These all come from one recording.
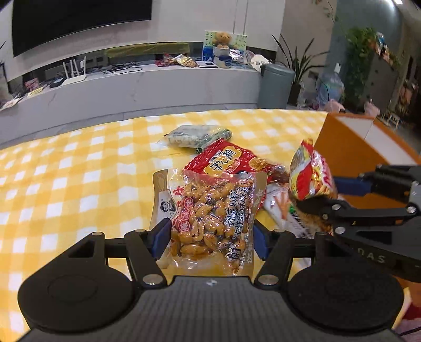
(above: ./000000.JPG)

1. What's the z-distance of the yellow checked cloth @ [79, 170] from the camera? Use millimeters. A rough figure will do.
292 millimeters
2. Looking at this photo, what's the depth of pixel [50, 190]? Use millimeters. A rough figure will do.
252 millimeters
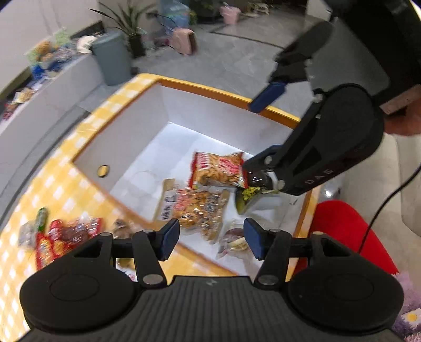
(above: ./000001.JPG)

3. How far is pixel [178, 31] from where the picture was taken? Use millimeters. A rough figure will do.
1227 millimeters
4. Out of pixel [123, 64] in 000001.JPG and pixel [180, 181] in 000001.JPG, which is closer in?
pixel [180, 181] in 000001.JPG
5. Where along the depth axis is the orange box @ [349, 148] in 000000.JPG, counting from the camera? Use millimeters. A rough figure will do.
231 millimeters
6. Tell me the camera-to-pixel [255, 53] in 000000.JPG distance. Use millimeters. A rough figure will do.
1512 millimeters
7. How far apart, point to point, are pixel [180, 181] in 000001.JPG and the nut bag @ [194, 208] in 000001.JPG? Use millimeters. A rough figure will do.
66 millimeters
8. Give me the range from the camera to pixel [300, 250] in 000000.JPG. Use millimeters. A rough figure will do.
88 millimeters
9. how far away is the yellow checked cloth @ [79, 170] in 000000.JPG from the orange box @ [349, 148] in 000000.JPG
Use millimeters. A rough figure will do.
442 millimeters
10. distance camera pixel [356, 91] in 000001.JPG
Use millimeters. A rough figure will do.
84 millimeters
